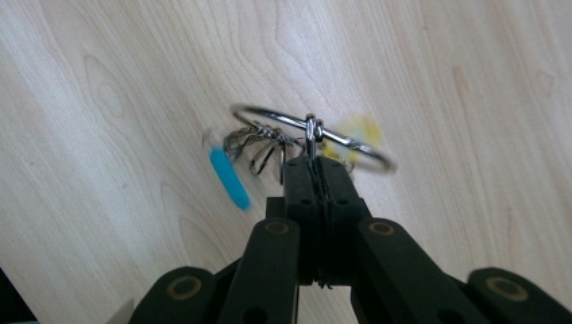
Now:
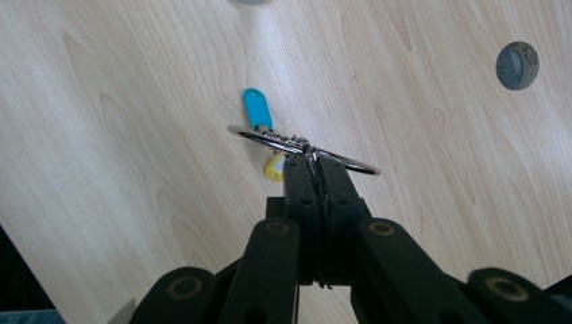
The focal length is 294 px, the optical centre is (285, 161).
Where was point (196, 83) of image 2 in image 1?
[207, 37]
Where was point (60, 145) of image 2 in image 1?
[35, 122]
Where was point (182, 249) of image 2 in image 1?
[193, 257]
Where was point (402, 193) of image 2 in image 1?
[484, 189]
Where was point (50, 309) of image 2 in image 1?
[36, 321]
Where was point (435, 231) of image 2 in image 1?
[527, 240]
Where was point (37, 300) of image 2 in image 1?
[19, 314]
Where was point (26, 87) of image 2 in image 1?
out of view
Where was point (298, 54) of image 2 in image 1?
out of view
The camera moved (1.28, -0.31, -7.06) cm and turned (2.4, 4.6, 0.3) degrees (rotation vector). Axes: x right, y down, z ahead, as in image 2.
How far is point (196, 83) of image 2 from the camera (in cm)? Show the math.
In image 1: (207, 37)
Lens distortion: small
Corrected for the turn = (207, 37) rotated by (-2.4, -4.6, -0.3) degrees = (182, 49)
Parallax in y = 49 - 83 = -34 px
Pixels from centre = 49 - 161 = -112 px
Depth = (focal length * move down - pixels from centre * move ahead) / parallax = (294 * (-0.31) - (-112) * (-7.06)) / (-34) = (-91.14 - 790.72) / (-34) = -881.86 / (-34) = 25.9 cm
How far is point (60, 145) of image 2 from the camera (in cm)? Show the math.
In image 1: (35, 122)
Lens distortion: small
Corrected for the turn = (35, 122) rotated by (-2.4, -4.6, -0.3) degrees = (-8, 133)
Parallax in x = -8 - 60 = -68 px
Pixels from centre = -8 - 285 = -293 px
Depth = (focal length * move right - pixels from centre * move ahead) / parallax = (294 * 1.28 - (-293) * (-7.06)) / (-68) = (376.32 - 2068.58) / (-68) = -1692.26 / (-68) = 24.9 cm
